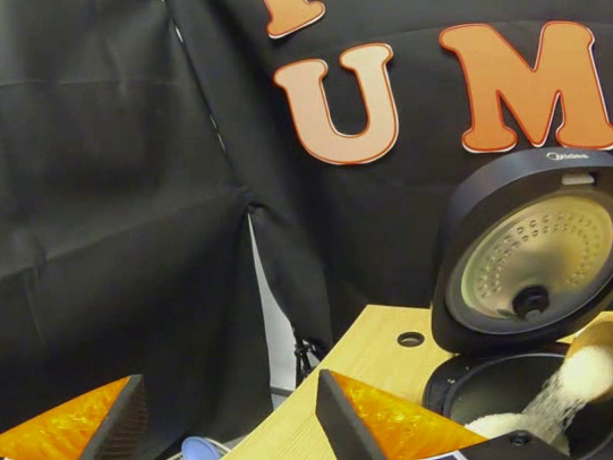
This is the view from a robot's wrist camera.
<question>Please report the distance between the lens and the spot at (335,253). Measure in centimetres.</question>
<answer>approx. 105.4 centimetres</answer>
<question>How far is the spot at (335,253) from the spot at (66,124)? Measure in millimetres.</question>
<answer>approx. 798 millimetres</answer>
